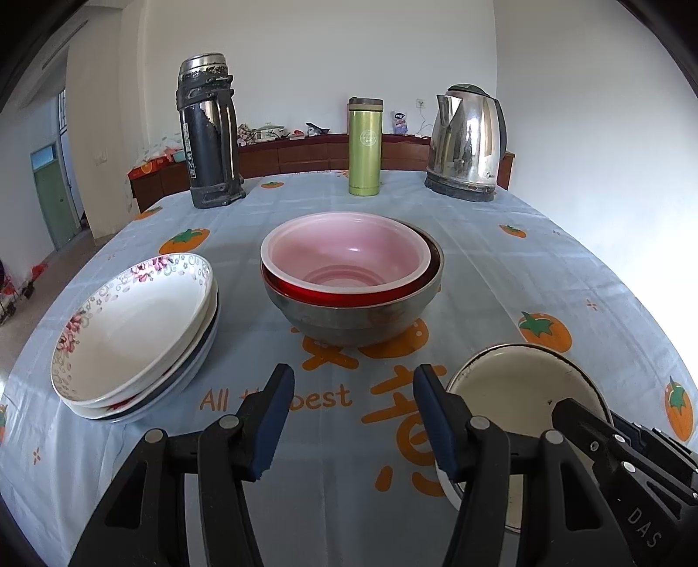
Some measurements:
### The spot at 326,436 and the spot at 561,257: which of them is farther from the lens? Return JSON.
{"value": "spot at 561,257"}

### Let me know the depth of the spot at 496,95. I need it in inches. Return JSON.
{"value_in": 69.8}

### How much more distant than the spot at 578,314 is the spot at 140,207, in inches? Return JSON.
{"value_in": 68.7}

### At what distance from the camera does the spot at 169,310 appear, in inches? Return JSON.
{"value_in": 8.3}

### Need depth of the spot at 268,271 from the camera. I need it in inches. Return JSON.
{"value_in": 6.3}

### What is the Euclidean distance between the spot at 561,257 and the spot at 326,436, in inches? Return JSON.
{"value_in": 15.7}

